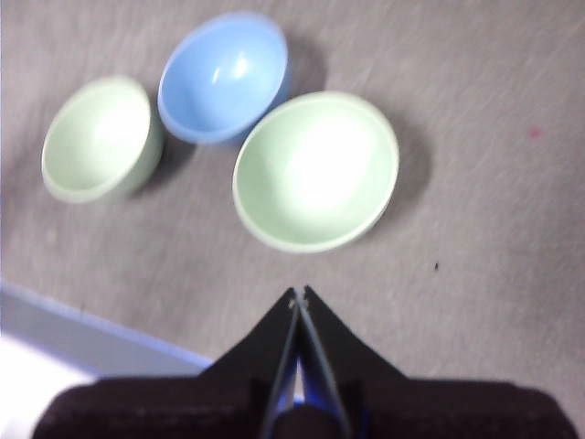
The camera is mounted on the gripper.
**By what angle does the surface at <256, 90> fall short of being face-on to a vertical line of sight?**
9°.

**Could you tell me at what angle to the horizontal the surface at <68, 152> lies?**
67°.

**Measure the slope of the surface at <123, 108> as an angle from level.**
58°.

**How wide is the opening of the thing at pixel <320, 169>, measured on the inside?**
0.131 m.

